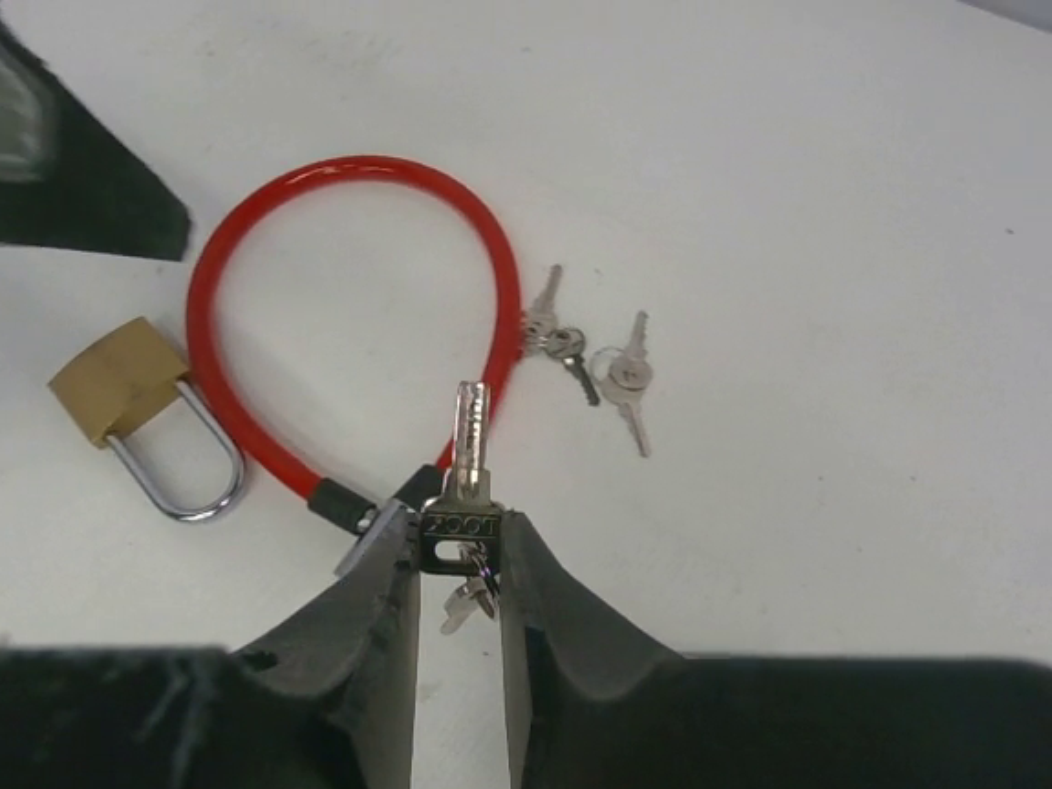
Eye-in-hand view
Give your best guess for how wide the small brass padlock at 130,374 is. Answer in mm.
47
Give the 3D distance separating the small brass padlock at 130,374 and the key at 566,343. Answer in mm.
209
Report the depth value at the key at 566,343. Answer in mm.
341
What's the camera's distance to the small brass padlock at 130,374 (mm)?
340
